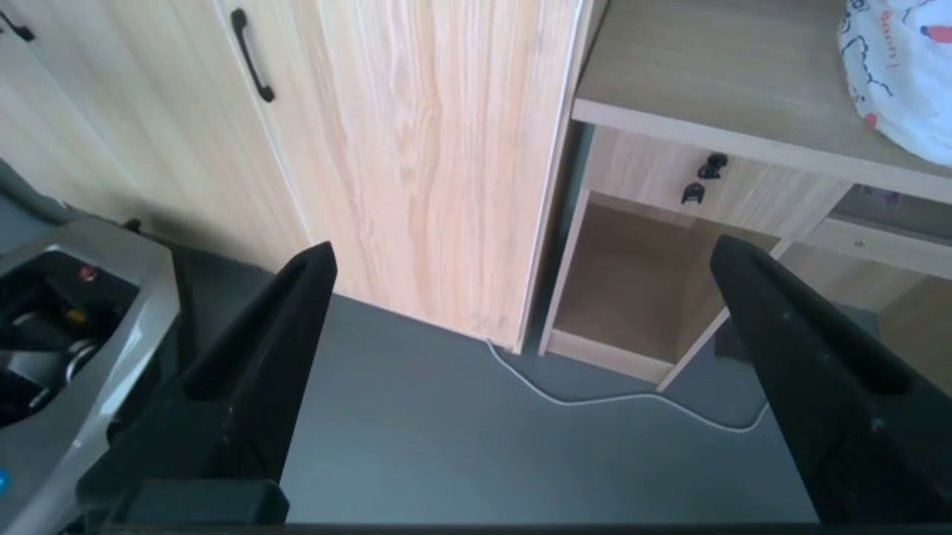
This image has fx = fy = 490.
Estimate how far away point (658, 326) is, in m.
1.021
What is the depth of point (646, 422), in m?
1.040
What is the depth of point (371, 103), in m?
0.640
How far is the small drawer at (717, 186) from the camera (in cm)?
57.6
